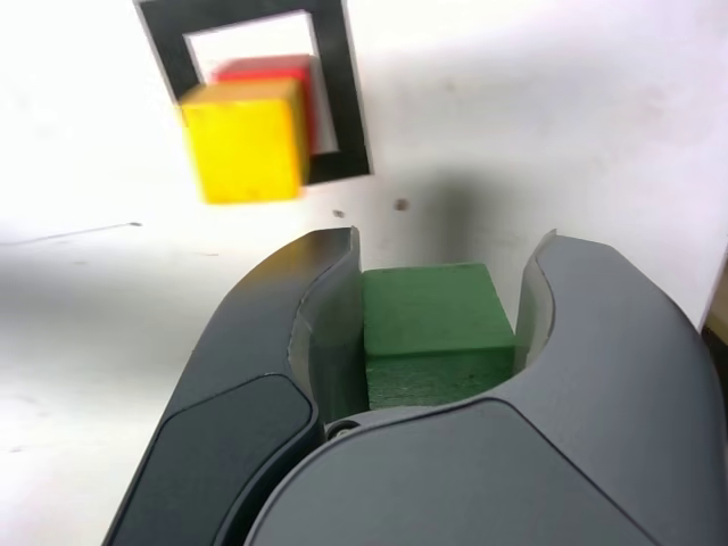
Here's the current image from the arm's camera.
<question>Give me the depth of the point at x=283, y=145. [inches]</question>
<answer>Around 7 in</answer>
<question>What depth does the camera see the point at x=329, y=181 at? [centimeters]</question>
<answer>Around 26 cm</answer>
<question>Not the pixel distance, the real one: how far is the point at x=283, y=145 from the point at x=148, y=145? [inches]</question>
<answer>Around 5 in</answer>
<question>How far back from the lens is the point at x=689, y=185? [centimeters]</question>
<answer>Around 27 cm</answer>
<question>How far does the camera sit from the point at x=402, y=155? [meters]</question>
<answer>Around 0.26 m</answer>
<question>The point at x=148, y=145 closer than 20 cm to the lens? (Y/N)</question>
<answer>N</answer>
